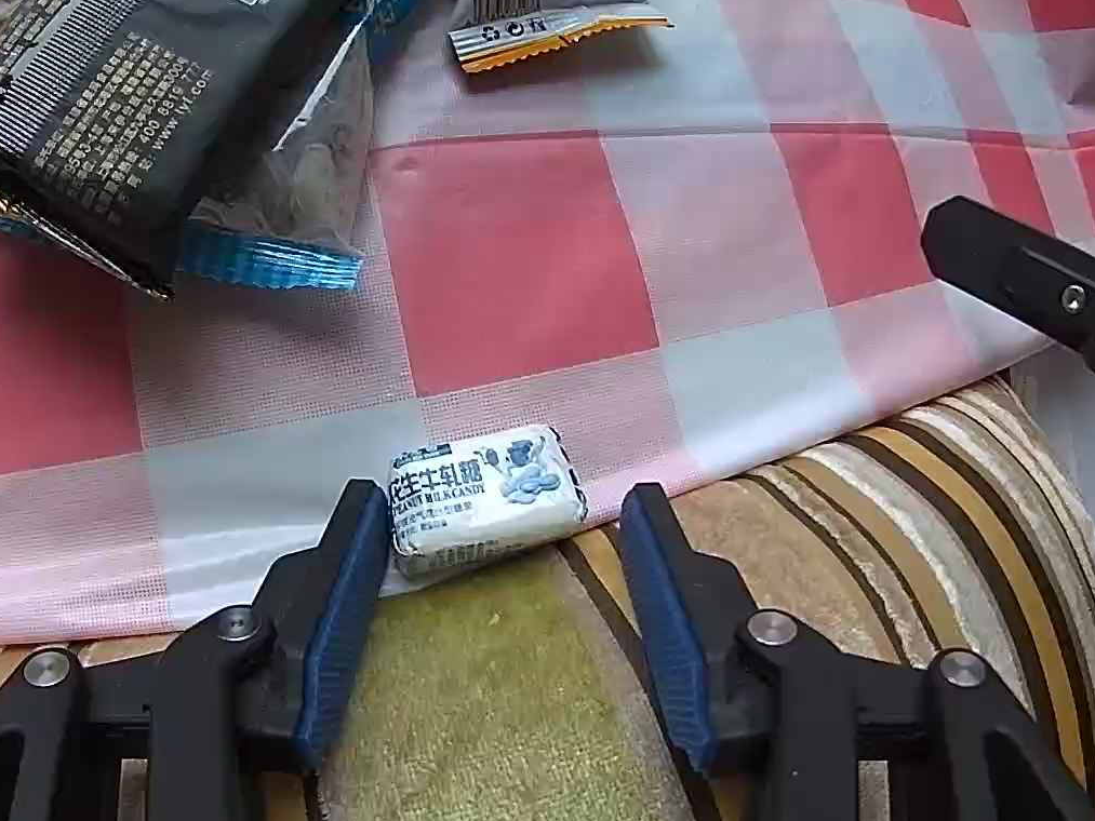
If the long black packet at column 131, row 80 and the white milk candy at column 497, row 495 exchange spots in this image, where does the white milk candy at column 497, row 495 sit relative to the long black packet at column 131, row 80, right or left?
Left
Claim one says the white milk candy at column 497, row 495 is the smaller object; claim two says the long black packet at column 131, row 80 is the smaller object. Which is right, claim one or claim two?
Claim one
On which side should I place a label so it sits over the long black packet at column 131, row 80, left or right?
Left
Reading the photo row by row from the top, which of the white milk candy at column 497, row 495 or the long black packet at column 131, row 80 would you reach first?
The long black packet
